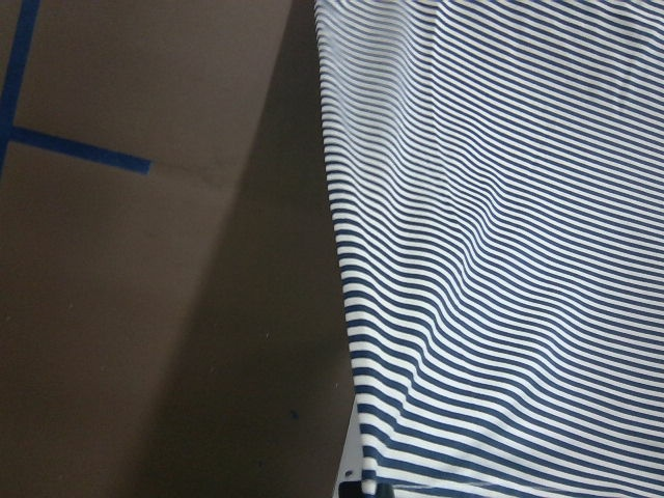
The depth of the spot at pixel 382,302 is 23.0 cm.
The camera's distance to the spot at pixel 62,131 comes out to 31.1 cm.
The distance between the lens and the spot at pixel 47,92 is 30.8 cm.
